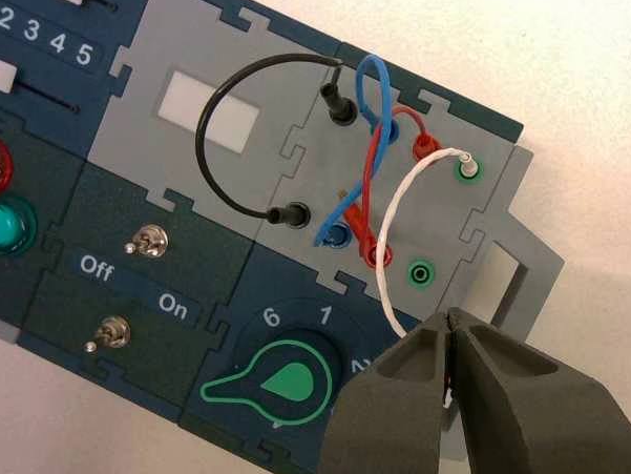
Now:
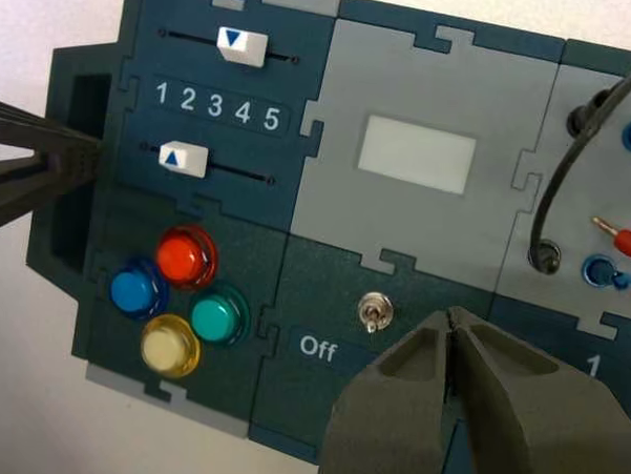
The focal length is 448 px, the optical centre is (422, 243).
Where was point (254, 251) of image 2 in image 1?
[50, 171]
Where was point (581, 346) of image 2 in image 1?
[318, 296]
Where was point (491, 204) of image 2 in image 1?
[262, 165]
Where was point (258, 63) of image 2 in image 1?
[77, 1]
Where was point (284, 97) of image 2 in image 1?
[98, 37]
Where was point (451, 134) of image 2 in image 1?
[239, 100]
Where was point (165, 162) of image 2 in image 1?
out of view
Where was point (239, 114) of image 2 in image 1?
[54, 43]
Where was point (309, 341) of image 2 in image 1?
[89, 260]
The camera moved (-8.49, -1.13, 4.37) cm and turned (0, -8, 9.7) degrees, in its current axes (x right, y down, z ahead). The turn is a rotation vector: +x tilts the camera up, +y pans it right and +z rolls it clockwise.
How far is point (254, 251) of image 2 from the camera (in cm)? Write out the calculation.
In image 1: (50, 171)
Lens distortion: small
Corrected for the turn = (50, 171) rotated by (0, 8, -9.7) degrees = (139, 231)
Parallax in x = 139 − 254 = -115 px
Pixels from centre = 139 − 422 = -283 px
Depth = (focal length × move right − pixels from centre × move ahead) ÷ parallax = (448 × (-8.49) − (-283) × 4.37) ÷ (-115) = (-3803.52 − (-1236.71)) ÷ (-115) = -2566.81 ÷ (-115) = 22.3 cm
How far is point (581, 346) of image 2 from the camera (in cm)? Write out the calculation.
In image 1: (318, 296)
Lens distortion: small
Corrected for the turn = (318, 296) rotated by (0, 8, -9.7) degrees = (392, 306)
Parallax in x = 392 − 581 = -189 px
Pixels from centre = 392 − 422 = -30 px
Depth = (focal length × move right − pixels from centre × move ahead) ÷ parallax = (448 × (-8.49) − (-30) × 4.37) ÷ (-189) = (-3803.52 − (-131.1)) ÷ (-189) = -3672.42 ÷ (-189) = 19.4 cm
